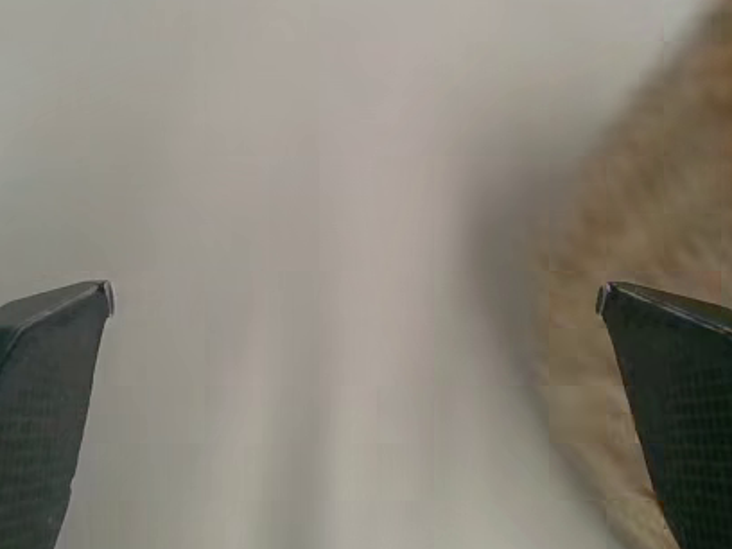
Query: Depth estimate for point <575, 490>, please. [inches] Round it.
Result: 9in
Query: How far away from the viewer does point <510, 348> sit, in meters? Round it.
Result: 0.24m
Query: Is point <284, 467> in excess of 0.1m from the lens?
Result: yes
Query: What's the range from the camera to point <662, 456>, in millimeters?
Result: 91mm
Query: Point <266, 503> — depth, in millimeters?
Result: 189mm
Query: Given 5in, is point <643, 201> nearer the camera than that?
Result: no
